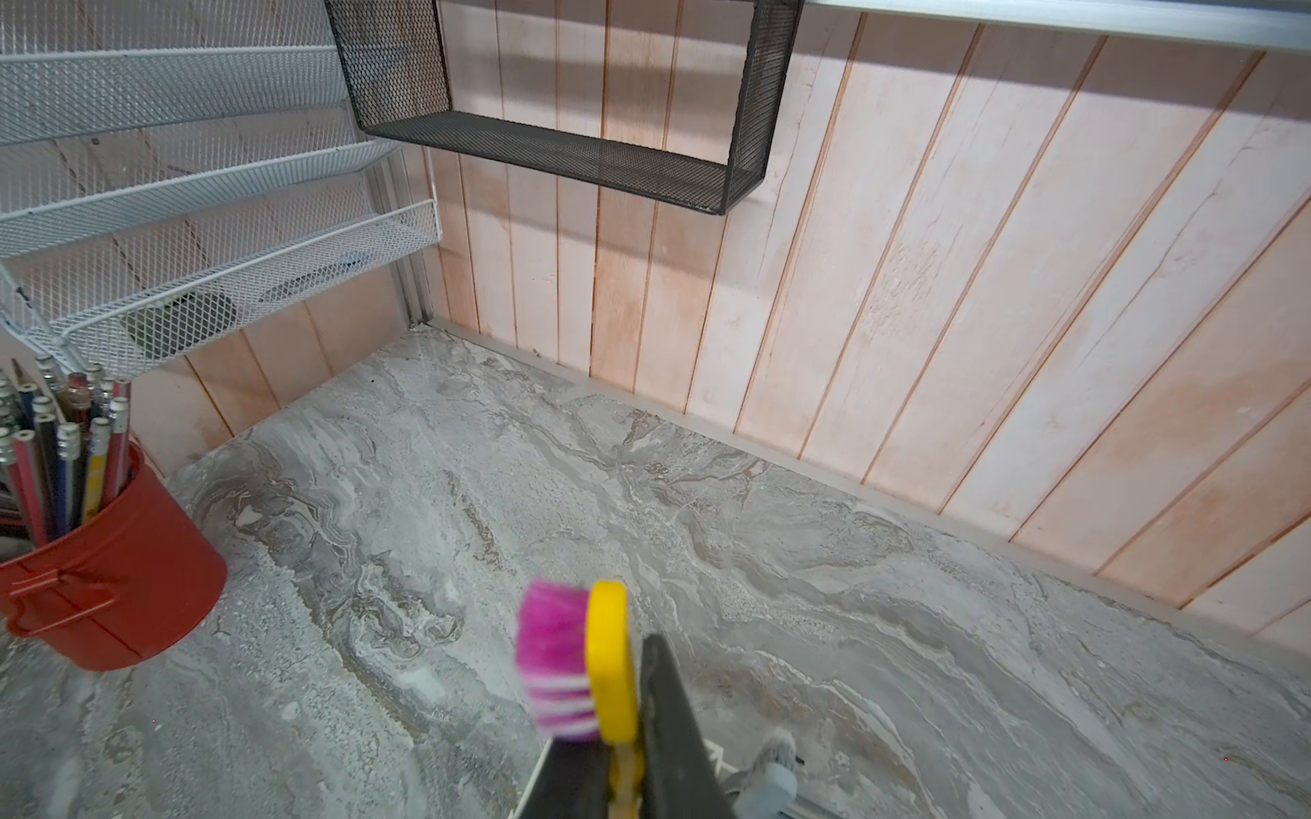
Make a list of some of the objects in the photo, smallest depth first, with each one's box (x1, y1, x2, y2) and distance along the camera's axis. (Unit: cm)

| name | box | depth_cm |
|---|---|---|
| pencil | [81, 417, 112, 524] | 25.4 |
| pencil | [92, 379, 114, 417] | 26.1 |
| pencil | [103, 397, 130, 503] | 27.1 |
| red metal bucket | [0, 444, 227, 671] | 28.8 |
| white mesh rack | [0, 174, 440, 377] | 33.8 |

